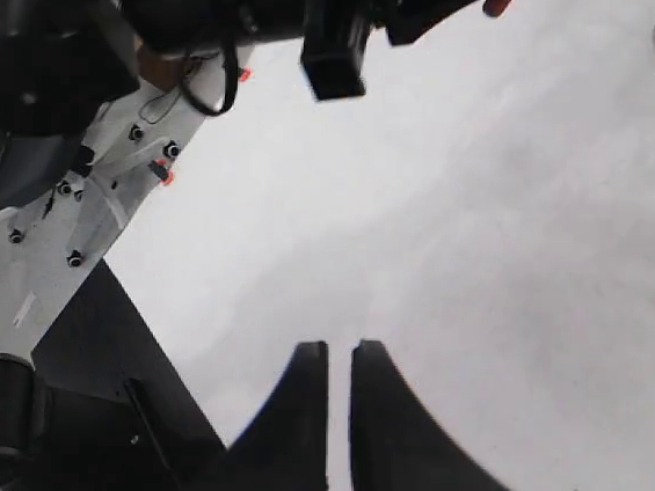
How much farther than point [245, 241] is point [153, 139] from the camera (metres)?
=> 1.908 meters.
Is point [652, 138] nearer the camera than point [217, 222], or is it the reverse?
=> Point [652, 138].
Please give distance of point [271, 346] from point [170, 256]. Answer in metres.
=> 0.221 meters.
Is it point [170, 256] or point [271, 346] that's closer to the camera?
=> Point [271, 346].
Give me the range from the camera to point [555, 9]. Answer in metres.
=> 0.474 meters.
